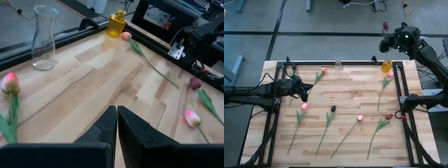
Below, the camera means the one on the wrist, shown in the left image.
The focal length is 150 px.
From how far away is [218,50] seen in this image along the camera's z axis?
86.3cm

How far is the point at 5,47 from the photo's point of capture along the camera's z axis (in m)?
1.558

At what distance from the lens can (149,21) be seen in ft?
4.640

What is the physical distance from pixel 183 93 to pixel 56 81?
0.411 m

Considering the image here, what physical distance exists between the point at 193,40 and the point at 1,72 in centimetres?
64.1

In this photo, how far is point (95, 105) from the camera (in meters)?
0.353

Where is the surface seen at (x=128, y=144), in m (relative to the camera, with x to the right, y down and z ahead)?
(0.008, 0.030, 0.076)

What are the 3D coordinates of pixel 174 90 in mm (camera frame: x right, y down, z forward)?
(208, 23, 514)

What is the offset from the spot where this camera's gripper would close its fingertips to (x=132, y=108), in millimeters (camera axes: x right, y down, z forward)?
(47, 43, 277)

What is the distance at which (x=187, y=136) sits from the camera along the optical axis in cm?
38.7

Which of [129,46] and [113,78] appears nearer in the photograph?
[113,78]

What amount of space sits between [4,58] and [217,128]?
59.5 centimetres

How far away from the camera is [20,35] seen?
1791mm

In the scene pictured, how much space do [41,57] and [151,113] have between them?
0.308 metres

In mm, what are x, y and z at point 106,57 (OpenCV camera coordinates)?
(-17, -91, 515)

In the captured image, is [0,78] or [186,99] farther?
[186,99]

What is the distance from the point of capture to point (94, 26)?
601mm

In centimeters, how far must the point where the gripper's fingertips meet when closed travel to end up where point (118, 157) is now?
21.3

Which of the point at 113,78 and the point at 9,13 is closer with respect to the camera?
the point at 113,78

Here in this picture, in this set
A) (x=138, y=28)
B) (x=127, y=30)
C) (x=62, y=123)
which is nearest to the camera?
(x=62, y=123)

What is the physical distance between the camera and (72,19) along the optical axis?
2.566 metres

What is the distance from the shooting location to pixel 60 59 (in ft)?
1.392

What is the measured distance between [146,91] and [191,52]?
312mm

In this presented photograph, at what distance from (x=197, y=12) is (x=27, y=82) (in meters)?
0.968

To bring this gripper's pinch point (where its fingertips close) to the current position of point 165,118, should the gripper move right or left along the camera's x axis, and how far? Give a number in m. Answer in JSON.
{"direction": "right", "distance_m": 0.137}

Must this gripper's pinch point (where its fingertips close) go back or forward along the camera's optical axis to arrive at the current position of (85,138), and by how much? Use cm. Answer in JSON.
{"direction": "back", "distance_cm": 4.9}

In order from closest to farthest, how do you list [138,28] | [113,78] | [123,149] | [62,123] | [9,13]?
[123,149] < [62,123] < [113,78] < [138,28] < [9,13]
